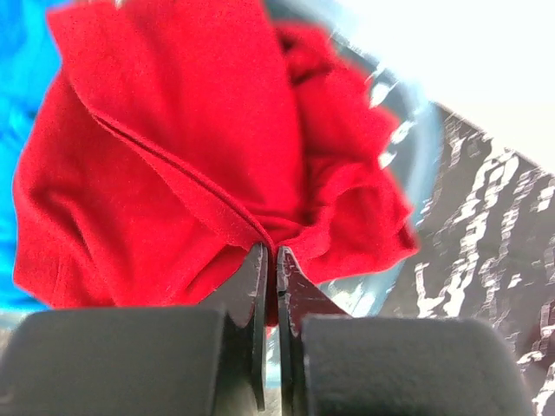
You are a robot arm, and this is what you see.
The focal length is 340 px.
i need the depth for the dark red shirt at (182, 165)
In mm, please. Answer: around 152mm
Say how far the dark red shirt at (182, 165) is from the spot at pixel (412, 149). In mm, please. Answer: around 252mm
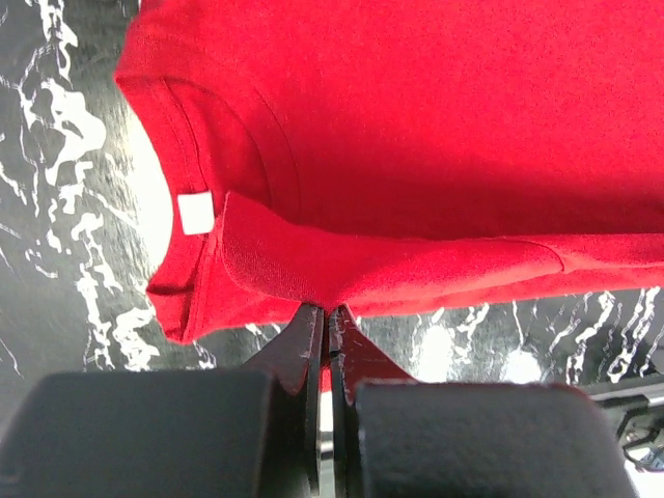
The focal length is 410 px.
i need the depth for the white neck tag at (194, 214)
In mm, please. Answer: around 260mm
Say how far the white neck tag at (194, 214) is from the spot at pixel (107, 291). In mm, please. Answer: around 89mm
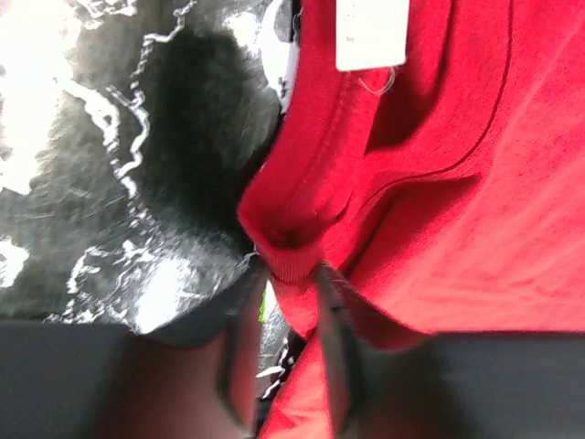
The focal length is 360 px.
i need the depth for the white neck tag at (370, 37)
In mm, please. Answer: around 93mm
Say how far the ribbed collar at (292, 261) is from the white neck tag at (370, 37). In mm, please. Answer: around 77mm
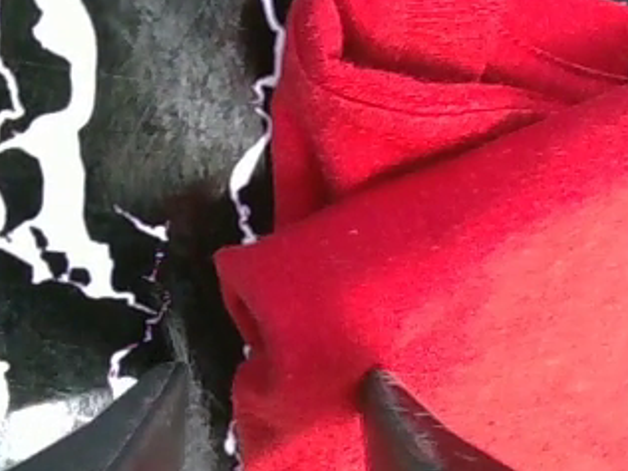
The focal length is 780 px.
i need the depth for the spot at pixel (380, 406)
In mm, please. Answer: around 123mm
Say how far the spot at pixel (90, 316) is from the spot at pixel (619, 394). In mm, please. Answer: around 115mm
